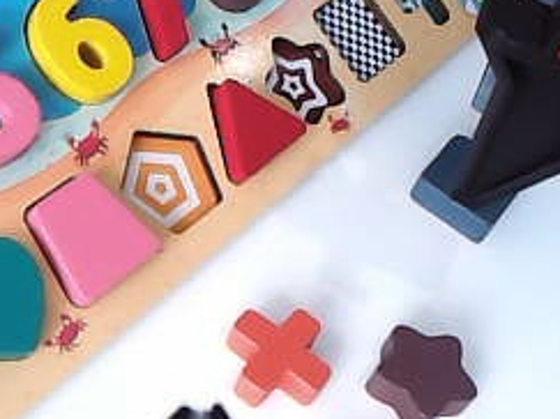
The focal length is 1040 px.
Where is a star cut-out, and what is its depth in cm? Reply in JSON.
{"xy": [418, 378], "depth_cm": 36.9}
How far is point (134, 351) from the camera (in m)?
0.351
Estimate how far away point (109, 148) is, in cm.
37.1
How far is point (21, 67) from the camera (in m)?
0.365
